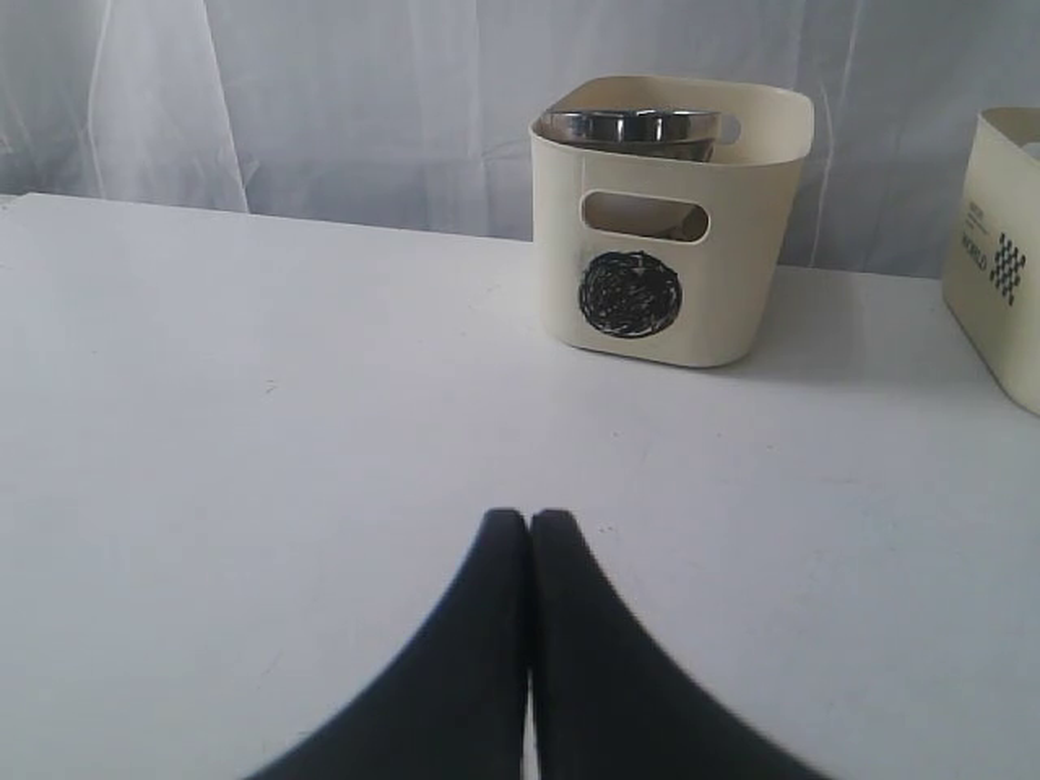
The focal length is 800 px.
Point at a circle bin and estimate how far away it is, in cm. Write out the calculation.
Location: (637, 288)
Edge pixels: (533, 209), (784, 230)
Span in pixels = √((784 - 533)² + (230 - 209)²) = 252 px
Actual span ≈ 18.1 cm
Distance from the camera = focal length × actual span / span in pixels = 800 × 18.1 / 252 = 57.5 cm
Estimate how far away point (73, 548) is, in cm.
40.3
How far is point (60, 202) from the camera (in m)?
0.891
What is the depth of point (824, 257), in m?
0.815
